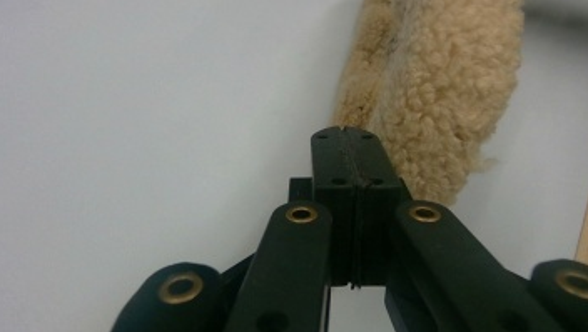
Q: How far off is the surface at (408, 152) from whoever took this picture? Tell me briefly.
A: Approximately 13.2 centimetres.
Q: How far off is the surface at (485, 284) from whoever took this picture? Tell me briefly.
A: About 5.7 centimetres.
Q: Tell me the distance from the viewpoint to the surface at (321, 176). Tell me briefly.
A: Looks like 9.3 centimetres.
Q: Which one is more in the foreground, the surface at (106, 24) or the surface at (137, 132)? Answer in a sentence.
A: I'd say the surface at (137, 132).
Q: depth of the surface at (226, 139)
Answer in a sentence.
A: That's 22.9 centimetres.
